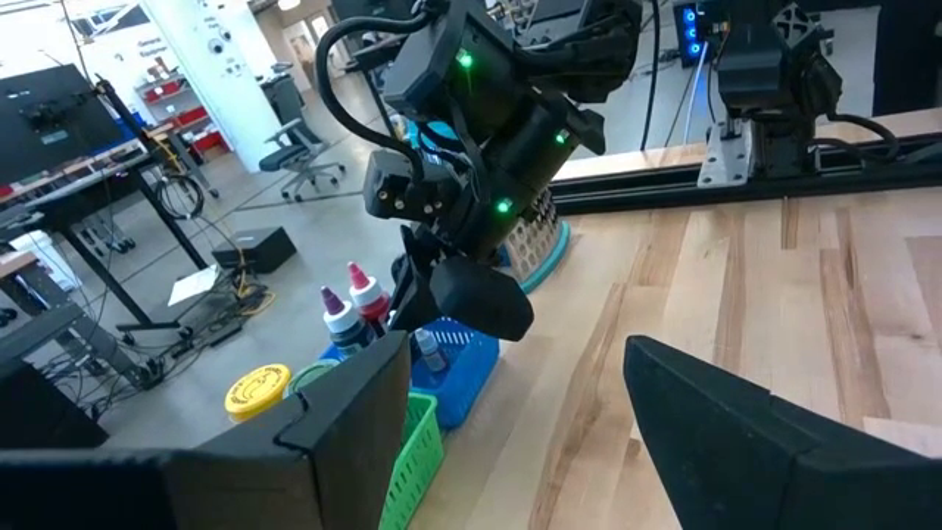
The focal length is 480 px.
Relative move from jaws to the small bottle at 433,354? For the tool tip to get to the small bottle at 433,354, move it 50 mm to the left, 172 mm down and 297 mm forward.
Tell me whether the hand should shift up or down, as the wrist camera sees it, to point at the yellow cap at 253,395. To face the yellow cap at 253,395 head-on, the arm should shift in its camera frame down.
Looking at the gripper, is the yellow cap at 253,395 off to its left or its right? The yellow cap at 253,395 lies to the gripper's left.
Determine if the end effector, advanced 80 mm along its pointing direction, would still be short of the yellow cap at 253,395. Yes.
